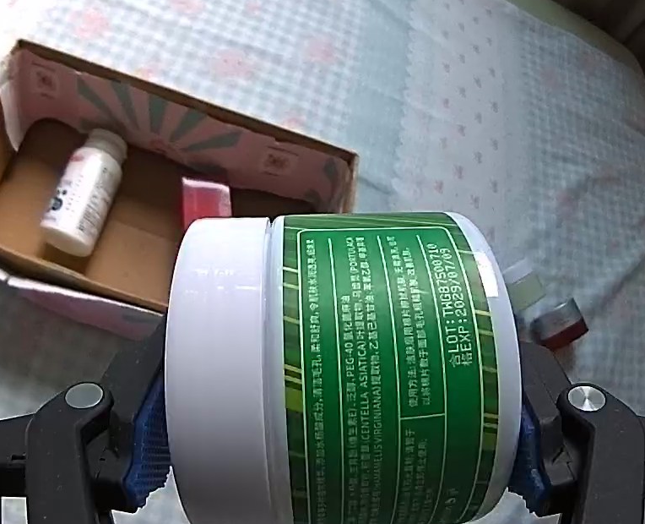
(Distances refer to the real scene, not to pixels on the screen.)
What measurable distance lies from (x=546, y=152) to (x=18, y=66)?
0.62 m

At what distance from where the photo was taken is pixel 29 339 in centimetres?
38.2

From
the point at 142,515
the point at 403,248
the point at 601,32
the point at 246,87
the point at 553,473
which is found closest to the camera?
the point at 553,473

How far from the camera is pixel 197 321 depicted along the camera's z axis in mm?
84

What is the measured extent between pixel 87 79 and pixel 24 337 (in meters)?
0.22

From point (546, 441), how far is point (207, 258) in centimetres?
6.6

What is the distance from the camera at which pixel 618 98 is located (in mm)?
727

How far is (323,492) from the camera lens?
82 mm

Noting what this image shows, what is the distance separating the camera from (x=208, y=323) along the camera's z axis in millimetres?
84

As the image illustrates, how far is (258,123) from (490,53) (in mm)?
425

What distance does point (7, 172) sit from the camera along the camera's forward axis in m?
0.41

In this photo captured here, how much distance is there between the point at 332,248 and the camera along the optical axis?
0.304 feet

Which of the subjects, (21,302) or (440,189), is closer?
(21,302)

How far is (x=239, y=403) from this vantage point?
7.9 centimetres

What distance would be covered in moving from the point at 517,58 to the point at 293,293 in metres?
0.72

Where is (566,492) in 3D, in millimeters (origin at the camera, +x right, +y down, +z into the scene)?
(36, 37, 69)

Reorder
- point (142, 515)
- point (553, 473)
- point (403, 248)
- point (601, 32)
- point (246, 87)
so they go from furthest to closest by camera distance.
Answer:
point (601, 32) → point (246, 87) → point (142, 515) → point (403, 248) → point (553, 473)

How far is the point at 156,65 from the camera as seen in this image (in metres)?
0.50

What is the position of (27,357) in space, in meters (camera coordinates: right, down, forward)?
(-0.241, 0.088, 0.377)

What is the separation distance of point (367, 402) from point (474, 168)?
0.55m

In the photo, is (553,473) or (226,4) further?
(226,4)

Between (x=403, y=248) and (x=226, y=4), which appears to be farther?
(x=226, y=4)

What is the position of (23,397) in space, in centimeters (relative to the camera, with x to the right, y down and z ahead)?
(-24.0, 12.1, 36.5)
